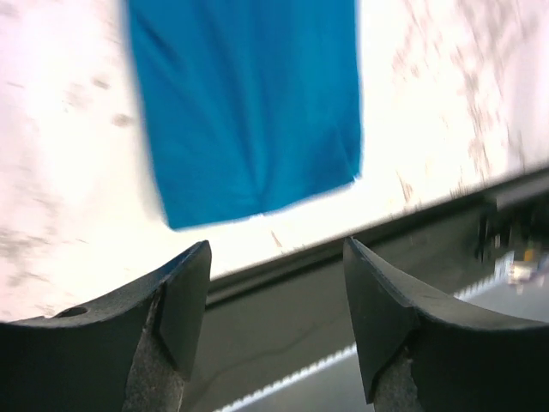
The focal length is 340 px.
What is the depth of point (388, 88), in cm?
29.4
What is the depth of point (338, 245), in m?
0.33
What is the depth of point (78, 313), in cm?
7.2
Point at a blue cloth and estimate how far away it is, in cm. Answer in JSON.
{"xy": [249, 81], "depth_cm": 24.1}
